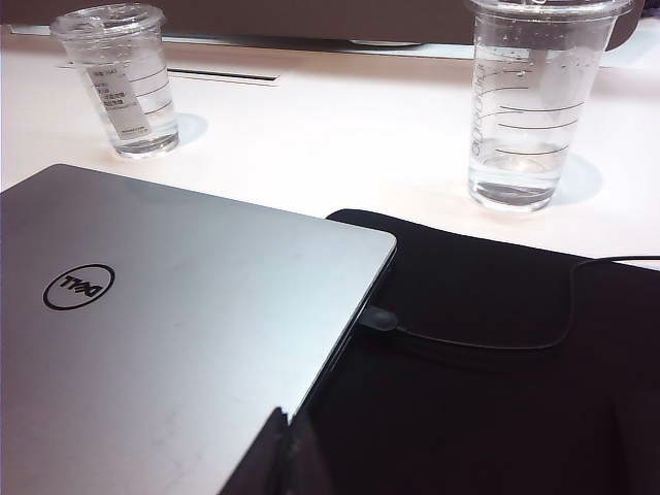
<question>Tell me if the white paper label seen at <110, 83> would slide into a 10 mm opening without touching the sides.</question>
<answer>no</answer>
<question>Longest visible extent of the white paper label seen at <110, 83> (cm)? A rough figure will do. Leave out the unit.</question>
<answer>7</answer>
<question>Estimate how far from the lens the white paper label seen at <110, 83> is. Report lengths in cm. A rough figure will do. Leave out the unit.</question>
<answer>41</answer>
